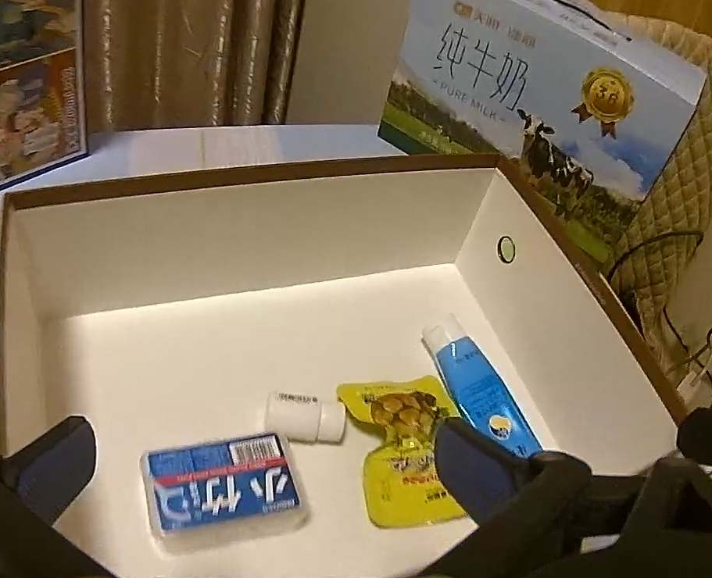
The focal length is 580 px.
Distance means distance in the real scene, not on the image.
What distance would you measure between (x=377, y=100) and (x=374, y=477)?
77.2 centimetres

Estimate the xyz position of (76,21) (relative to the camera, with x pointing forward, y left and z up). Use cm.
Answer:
(38.4, 21.2, 21.2)

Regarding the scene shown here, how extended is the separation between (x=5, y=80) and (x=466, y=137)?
16.38 inches

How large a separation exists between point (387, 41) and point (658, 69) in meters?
0.565

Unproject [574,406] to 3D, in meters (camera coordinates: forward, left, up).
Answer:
(0.381, -0.153, -0.080)

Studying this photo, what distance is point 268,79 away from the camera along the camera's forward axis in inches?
55.68

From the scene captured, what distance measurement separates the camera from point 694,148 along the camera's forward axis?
0.734m

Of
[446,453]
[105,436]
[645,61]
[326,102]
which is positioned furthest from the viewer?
[326,102]

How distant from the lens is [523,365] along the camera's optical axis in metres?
0.430

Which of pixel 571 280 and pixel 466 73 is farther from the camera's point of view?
pixel 466 73

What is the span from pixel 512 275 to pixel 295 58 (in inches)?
45.40

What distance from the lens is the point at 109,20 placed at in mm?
1184

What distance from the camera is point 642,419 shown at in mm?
322

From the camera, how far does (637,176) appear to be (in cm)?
45.9

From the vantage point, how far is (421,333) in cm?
44.1

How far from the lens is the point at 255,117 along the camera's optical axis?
1.438 metres

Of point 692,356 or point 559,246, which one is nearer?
point 559,246

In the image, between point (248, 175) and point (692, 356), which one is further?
point (692, 356)

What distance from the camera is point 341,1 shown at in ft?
3.529

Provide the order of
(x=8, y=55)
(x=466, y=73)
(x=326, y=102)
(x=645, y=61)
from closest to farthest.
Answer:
1. (x=8, y=55)
2. (x=645, y=61)
3. (x=466, y=73)
4. (x=326, y=102)

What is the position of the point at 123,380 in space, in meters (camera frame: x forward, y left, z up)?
(0.353, 0.149, -0.060)

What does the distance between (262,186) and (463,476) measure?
0.263 m

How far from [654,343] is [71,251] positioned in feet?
3.273
